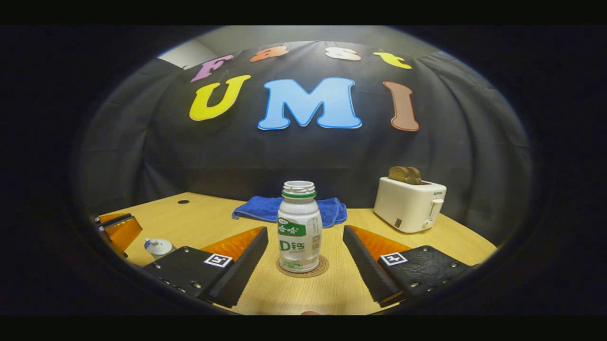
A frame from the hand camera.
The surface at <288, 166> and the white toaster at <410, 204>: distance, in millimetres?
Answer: About 420 mm.
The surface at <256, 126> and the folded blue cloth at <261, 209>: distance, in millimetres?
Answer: About 360 mm.
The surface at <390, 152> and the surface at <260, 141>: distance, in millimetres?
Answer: About 487 mm.
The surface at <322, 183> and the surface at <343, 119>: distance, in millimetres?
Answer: About 275 mm.
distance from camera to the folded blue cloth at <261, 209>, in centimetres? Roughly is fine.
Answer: The depth is 43 cm.
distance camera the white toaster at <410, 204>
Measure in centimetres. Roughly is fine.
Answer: Estimated at 30 cm.
